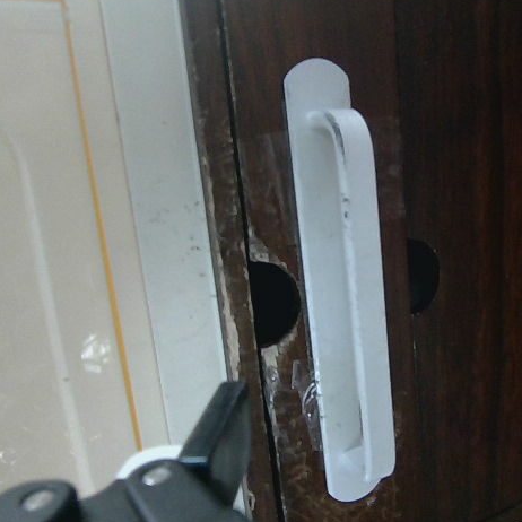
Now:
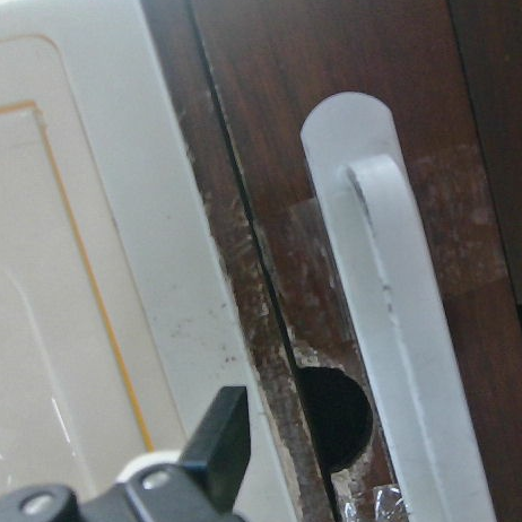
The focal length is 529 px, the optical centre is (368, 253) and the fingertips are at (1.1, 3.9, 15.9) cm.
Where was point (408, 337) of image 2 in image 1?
[355, 237]
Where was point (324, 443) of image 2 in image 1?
[261, 323]
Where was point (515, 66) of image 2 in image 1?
[430, 69]
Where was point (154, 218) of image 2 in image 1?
[152, 121]
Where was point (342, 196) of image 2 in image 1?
[309, 134]
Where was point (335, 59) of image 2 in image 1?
[314, 31]
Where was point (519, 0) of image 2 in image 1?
[438, 23]
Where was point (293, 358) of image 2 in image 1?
[248, 253]
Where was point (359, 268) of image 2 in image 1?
[311, 191]
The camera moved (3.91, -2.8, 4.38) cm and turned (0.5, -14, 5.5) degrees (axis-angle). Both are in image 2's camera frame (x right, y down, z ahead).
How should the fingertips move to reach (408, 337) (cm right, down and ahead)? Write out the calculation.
Same point in image 1: (355, 237)
Lens distortion: small
Corrected for the turn = (355, 237) rotated by (-0.5, 14, -5.5) degrees = (485, 236)
Disparity in y = 236 - 337 = -101 px
Pixels from centre = 236 - 253 = -17 px
Depth = (focal length * move down - pixels from centre * move ahead) / disparity = (529 * (-2.8) - (-17) * 4.38) / (-101) = (-1481.2 - (-74.46)) / (-101) = -1406.74 / (-101) = 13.9 cm
Right of the camera = (x - centre x) * depth / focal length = (408 - 368) * 13.9 / 529 = 1.1 cm
Down from the camera = (y - centre y) * depth / focal length = (337 - 253) * 13.9 / 529 = 2.2 cm
From the fingertips = (right, down, depth) - fingertips = (1.1, 2.2, 13.9) - (1.1, 3.9, 15.9) = (0.0, -1.7, -2.0) cm
Between the fingers? no
